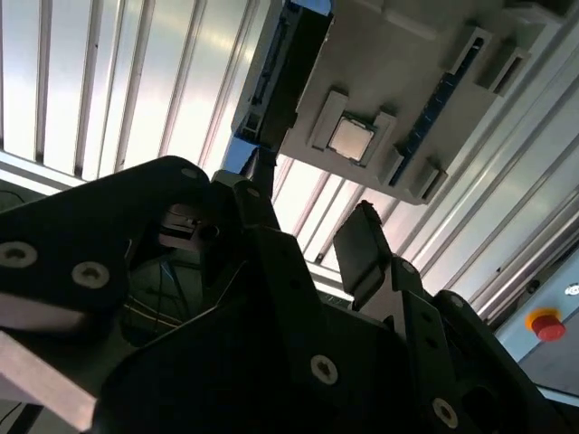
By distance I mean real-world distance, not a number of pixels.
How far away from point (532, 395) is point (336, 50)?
277mm

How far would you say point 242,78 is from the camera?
12.63 inches

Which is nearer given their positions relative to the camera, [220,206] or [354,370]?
[354,370]

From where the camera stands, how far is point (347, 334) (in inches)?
3.33

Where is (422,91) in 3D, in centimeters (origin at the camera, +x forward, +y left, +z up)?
(31.0, -11.7, 10.7)

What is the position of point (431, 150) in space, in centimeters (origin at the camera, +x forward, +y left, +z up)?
(33.6, -13.5, 6.1)

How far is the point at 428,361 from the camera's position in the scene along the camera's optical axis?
7.8cm

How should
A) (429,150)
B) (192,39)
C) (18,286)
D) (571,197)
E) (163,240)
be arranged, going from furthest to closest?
1. (571,197)
2. (429,150)
3. (192,39)
4. (163,240)
5. (18,286)

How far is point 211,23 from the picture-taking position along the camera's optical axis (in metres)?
0.298

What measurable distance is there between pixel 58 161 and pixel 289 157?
0.242 meters

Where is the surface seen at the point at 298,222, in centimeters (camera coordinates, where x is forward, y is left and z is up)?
(39.9, -1.1, -0.8)

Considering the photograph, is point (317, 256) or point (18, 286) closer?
point (18, 286)

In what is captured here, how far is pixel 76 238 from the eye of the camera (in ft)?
0.229

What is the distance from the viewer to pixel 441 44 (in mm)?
291

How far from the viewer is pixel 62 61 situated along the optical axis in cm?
32.0

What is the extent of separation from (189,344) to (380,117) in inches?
11.41

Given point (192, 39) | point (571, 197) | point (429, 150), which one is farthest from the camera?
point (571, 197)

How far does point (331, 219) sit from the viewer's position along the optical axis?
0.394 metres

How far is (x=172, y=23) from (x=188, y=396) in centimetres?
31.9

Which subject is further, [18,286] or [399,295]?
[399,295]

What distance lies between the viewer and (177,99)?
13.12 inches

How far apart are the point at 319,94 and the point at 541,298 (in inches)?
12.87

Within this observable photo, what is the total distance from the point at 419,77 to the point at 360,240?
227 mm
